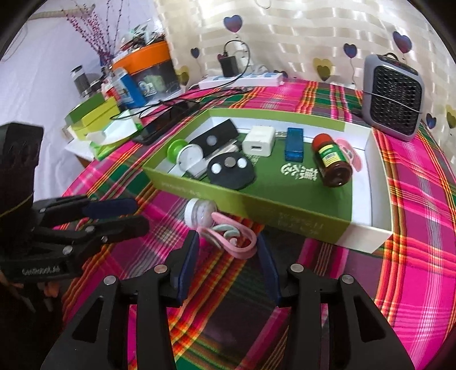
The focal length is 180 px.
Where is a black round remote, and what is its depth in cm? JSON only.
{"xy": [231, 171], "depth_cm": 17.0}
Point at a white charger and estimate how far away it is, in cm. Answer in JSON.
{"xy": [258, 141], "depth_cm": 18.8}
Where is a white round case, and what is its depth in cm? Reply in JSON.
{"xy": [199, 213], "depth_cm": 13.8}
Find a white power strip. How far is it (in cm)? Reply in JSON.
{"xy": [242, 80], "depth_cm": 41.2}
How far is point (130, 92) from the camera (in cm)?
48.7
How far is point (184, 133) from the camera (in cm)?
22.4
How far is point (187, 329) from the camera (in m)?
0.096
